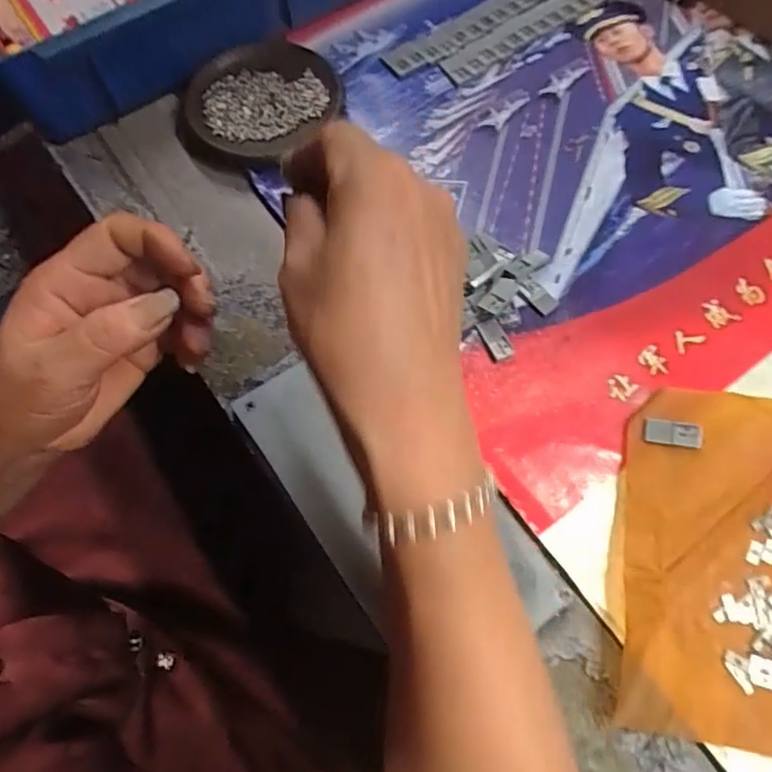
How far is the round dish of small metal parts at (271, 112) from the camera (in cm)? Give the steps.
Edge pixels: (179, 106), (345, 106)
Real size ≈ 12.2 cm
Size in the image = 345 - 179 = 166 px
Focal length ≈ 600 px
Depth = focal length * real size / size in the image = 600 * 12.2 / 166 = 44.1 cm
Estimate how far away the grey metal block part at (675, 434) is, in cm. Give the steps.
Edge pixels: (642, 430), (702, 437)
Real size ≈ 3.4 cm
Size in the image = sqrt((702 - 642)^2 + (437 - 430)^2) = 60 px
Depth = focal length * real size / size in the image = 600 * 3.4 / 60 = 34.0 cm
